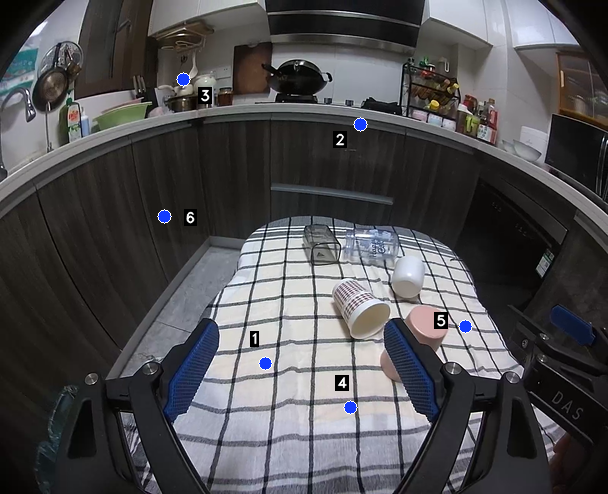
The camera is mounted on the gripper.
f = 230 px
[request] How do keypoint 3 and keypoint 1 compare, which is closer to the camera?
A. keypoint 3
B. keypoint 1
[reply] B
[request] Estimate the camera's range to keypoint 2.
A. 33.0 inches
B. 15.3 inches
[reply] A
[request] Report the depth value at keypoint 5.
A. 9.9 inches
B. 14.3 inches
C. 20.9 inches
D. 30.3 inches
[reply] B
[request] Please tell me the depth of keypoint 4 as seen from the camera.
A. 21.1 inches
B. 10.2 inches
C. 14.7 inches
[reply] B
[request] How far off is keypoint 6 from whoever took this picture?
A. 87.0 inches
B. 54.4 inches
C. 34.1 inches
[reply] C
